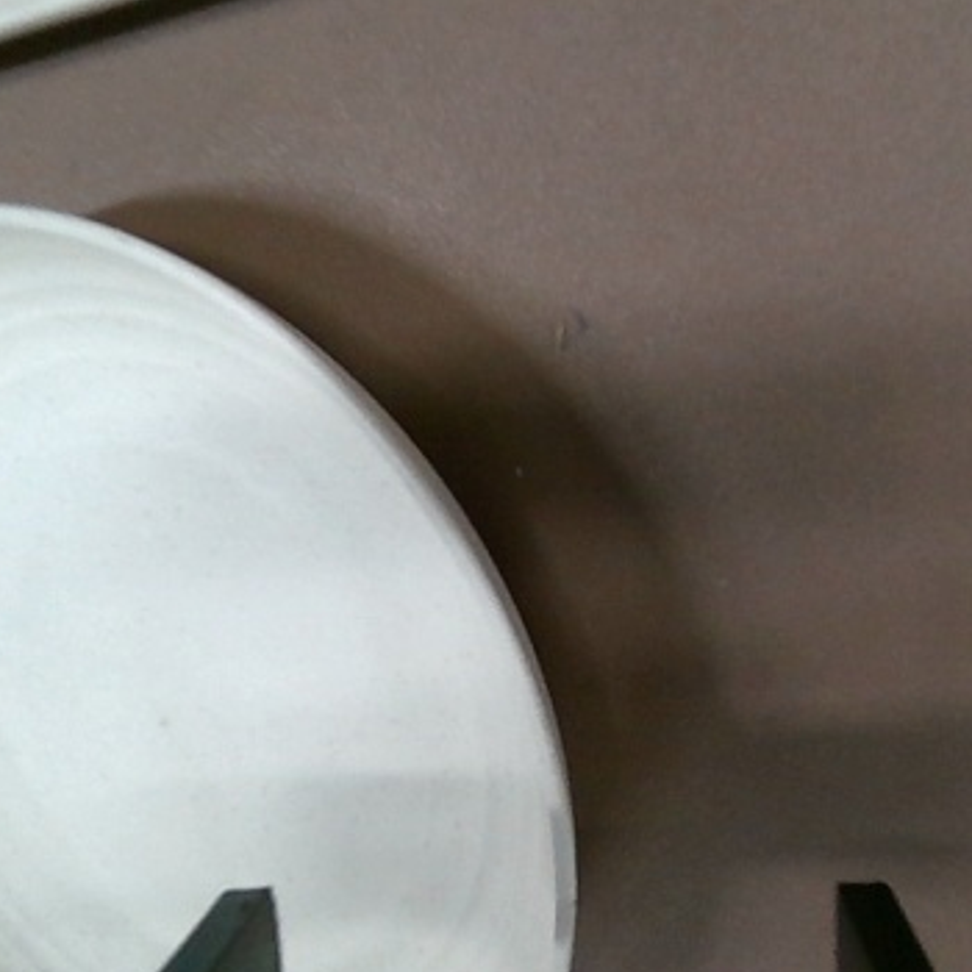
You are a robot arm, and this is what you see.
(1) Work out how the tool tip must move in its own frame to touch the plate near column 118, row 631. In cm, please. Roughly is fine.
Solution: left by 9 centimetres, then up by 3 centimetres, then forward by 5 centimetres
